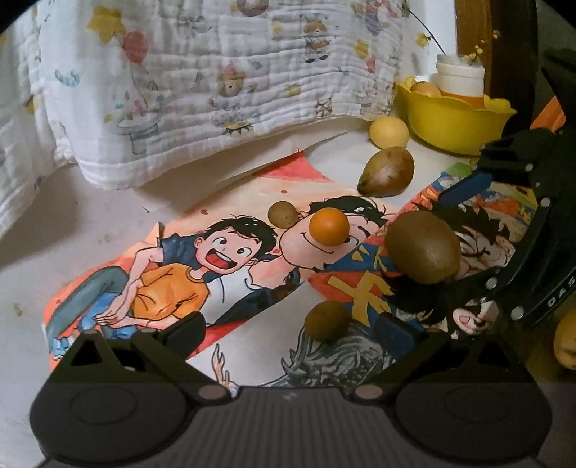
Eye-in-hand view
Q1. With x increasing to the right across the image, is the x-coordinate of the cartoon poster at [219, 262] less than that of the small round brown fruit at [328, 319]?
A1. yes

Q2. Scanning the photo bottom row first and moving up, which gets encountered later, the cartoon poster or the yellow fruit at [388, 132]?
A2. the yellow fruit

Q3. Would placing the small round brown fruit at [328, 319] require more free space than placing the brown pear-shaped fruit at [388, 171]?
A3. no

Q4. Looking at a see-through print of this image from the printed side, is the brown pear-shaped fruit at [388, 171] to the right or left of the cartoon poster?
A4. right

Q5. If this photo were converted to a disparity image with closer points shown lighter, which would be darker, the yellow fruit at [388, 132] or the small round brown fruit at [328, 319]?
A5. the yellow fruit

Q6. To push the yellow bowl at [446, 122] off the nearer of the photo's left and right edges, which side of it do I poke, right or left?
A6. left

